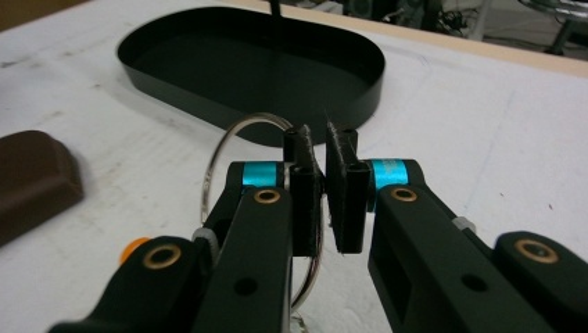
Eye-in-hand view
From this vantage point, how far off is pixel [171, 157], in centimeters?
approx. 23.7 centimeters
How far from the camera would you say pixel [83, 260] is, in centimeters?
approx. 18.0 centimeters
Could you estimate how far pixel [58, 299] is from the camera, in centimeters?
approx. 16.5 centimeters
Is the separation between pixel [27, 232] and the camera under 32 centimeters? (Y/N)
Y
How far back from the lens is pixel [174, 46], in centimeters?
approx. 37.6 centimeters
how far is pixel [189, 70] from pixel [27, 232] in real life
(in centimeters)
approx. 21.0 centimeters
